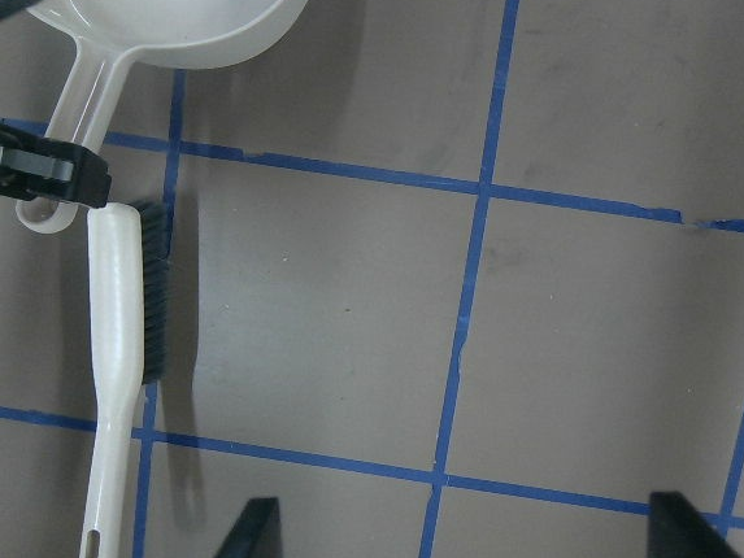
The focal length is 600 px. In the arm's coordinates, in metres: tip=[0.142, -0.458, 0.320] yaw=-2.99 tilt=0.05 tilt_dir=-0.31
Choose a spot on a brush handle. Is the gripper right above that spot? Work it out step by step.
Brush handle: at (117, 279)
Going straight down, the gripper lands at: (452, 335)
Offset right in the image: about -0.238 m
Offset up in the image: about 0.051 m
Image right, in the arm's axes = (cos(yaw), sin(yaw)) = (cos(-2.99), sin(-2.99)) = (-0.989, -0.151)
Image up, in the arm's axes = (-sin(yaw), cos(yaw)) = (0.151, -0.989)
Move = offset right * image right + offset up * image up = -0.238 * (-0.989, -0.151) + 0.051 * (0.151, -0.989) = (0.243, -0.015) m
Goal = tip + move = (0.142, -0.458) + (0.243, -0.015) = (0.385, -0.473) m
Length of the move = sqrt(0.243^2 + (-0.015)^2) = 0.243 m
Lined up (within 0.02 m)? 0.243 >= 0.02, so no
